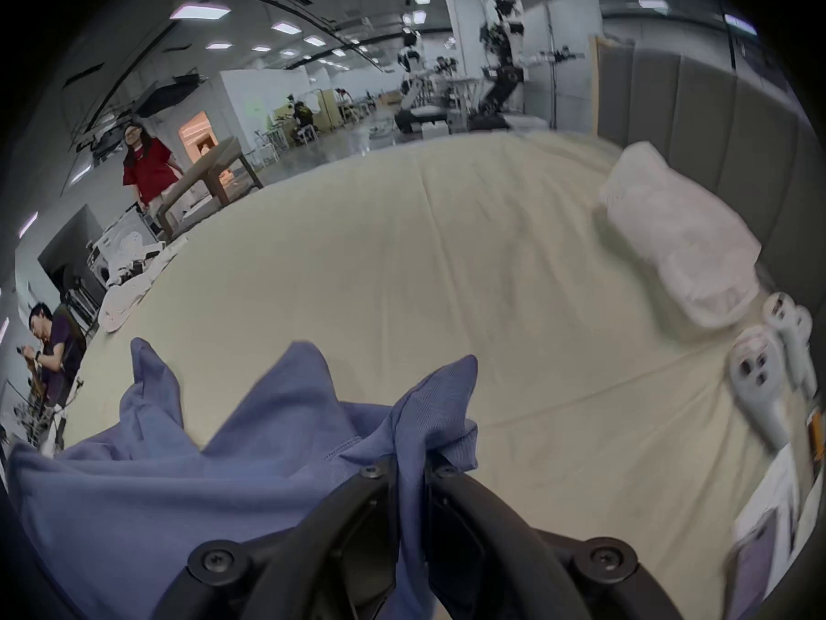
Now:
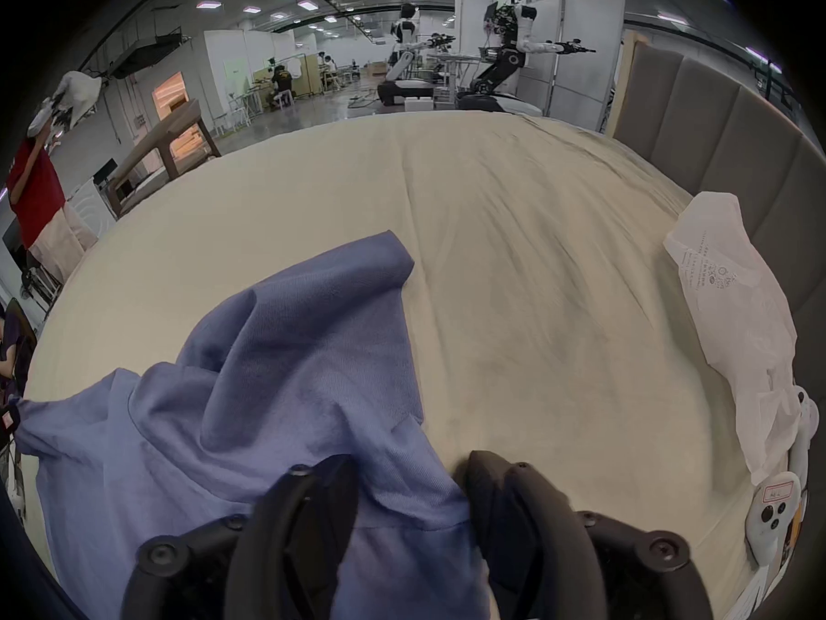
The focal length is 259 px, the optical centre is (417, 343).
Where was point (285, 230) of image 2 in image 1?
[355, 217]
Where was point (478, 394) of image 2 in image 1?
[463, 263]
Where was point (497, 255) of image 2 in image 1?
[476, 215]
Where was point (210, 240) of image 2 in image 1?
[300, 227]
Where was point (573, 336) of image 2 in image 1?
[517, 242]
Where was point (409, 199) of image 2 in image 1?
[427, 197]
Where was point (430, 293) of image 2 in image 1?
[439, 232]
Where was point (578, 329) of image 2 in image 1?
[521, 239]
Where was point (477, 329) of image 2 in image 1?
[462, 242]
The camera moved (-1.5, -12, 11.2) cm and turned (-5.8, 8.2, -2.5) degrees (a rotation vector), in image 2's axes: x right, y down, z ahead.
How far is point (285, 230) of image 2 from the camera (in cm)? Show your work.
Match in image 1: (355, 217)
Lens distortion: too large to triangulate
Depth ≈ 18.2 cm
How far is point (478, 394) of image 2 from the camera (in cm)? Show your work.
Match in image 1: (463, 263)
Lens distortion: small
Corrected for the turn = (463, 263) rotated by (5.8, -8.2, 2.5) degrees = (431, 236)
Disparity in y = 236 - 394 = -158 px
Pixels from centre = 236 - 343 = -107 px
Depth = (focal length × move down - pixels from centre × move ahead) / disparity = (259 × (-12) - (-107) × 11.2) / (-158) = (-3108 - (-1198.4)) / (-158) = -1909.6 / (-158) = 12.1 cm
